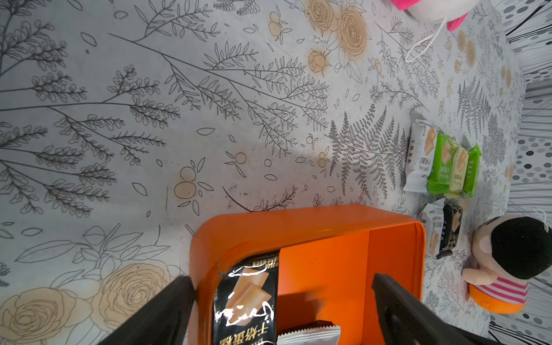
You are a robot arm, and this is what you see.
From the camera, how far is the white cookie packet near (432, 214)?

27.3 cm

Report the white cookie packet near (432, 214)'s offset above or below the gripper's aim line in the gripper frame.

8.4 cm down

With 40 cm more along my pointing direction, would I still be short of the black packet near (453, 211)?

no

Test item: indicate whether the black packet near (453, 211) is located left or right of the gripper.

right

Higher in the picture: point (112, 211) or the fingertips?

point (112, 211)

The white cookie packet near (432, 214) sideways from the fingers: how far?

21.4 cm right

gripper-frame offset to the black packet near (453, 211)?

26.4 cm right; 9.4 cm down; 17.7 cm forward

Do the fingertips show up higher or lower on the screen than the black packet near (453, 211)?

lower

